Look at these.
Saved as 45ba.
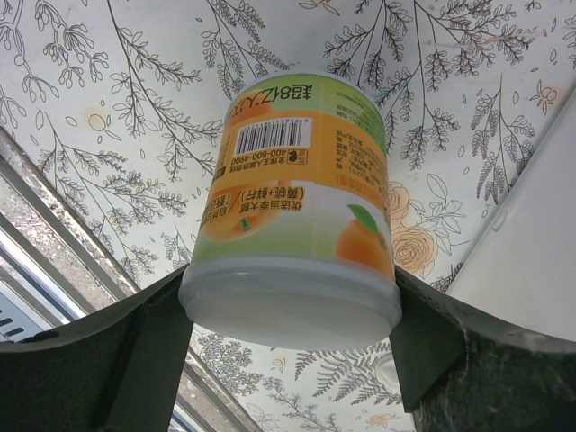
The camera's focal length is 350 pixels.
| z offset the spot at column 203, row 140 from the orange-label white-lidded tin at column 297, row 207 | 9 cm |
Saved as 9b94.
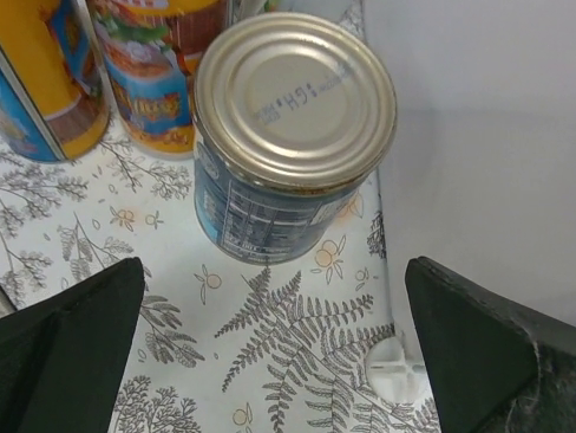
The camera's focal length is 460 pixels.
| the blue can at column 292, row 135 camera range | 18 cm |
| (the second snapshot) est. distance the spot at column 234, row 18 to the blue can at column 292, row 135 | 7 cm |
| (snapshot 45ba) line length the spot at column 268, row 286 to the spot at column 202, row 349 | 22 cm |
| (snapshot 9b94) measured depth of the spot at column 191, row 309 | 26 cm |
